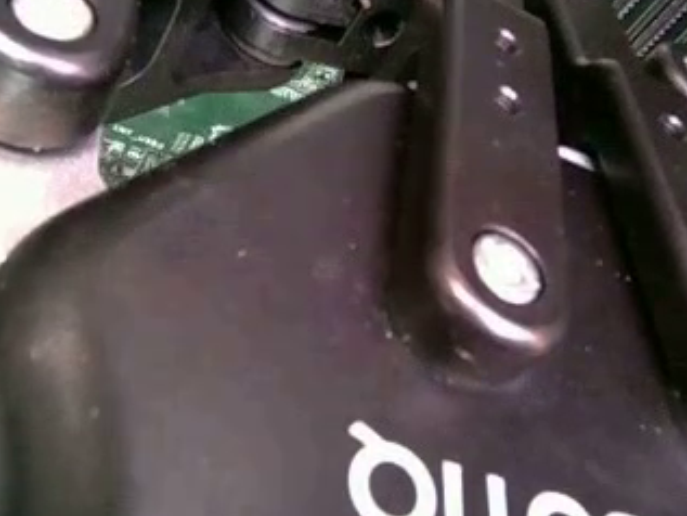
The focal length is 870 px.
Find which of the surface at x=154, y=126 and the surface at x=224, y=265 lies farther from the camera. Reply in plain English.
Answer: For the surface at x=154, y=126 versus the surface at x=224, y=265, the deeper object is the surface at x=154, y=126.
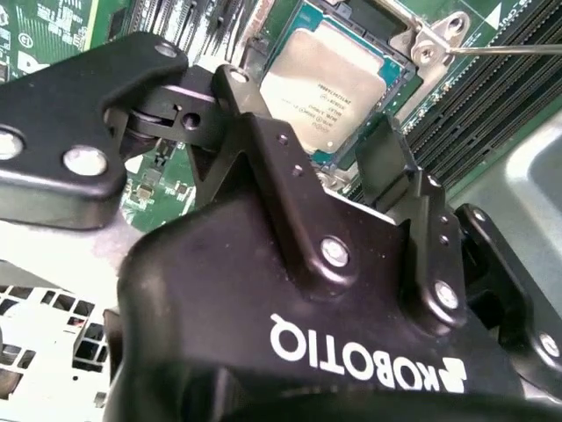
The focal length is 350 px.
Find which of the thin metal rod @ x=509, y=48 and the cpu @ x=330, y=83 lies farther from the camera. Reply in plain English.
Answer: For the thin metal rod @ x=509, y=48 versus the cpu @ x=330, y=83, the deeper object is the cpu.
